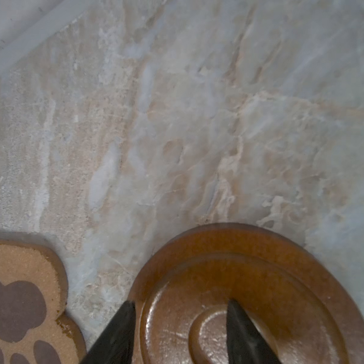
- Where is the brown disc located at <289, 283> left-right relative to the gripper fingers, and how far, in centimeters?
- 4.7 cm right
